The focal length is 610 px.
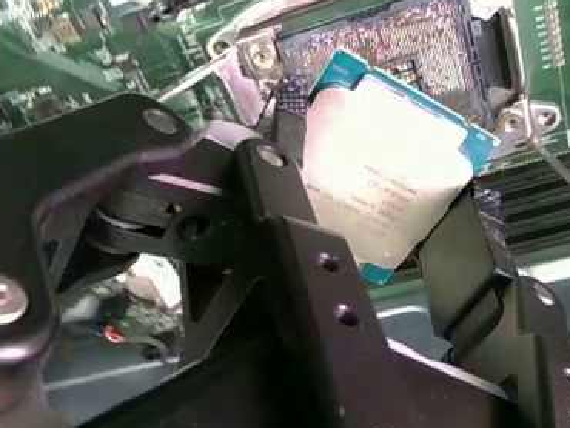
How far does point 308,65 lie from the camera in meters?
0.191

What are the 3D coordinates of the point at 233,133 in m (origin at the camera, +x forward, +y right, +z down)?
(0.123, -0.010, -0.016)

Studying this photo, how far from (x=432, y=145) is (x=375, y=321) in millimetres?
73

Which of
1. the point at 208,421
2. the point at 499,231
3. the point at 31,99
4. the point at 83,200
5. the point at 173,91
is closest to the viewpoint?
the point at 208,421

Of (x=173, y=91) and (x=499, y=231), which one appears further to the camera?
(x=173, y=91)

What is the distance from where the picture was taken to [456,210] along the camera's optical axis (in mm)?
148

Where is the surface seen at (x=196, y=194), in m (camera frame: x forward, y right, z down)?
(0.103, -0.015, -0.003)

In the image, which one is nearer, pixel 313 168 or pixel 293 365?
pixel 293 365

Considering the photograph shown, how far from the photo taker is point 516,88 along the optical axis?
191mm

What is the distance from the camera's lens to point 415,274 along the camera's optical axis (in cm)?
23.8

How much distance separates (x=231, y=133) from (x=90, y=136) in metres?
0.035

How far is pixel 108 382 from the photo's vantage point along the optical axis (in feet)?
0.909

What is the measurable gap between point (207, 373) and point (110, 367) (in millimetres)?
231

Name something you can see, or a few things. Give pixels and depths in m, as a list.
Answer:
- cpu (379, 174): 0.146 m

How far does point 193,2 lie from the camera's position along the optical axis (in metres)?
0.185

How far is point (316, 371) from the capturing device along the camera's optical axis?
0.223ft

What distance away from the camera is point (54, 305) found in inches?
2.61

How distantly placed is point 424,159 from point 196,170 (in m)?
0.061
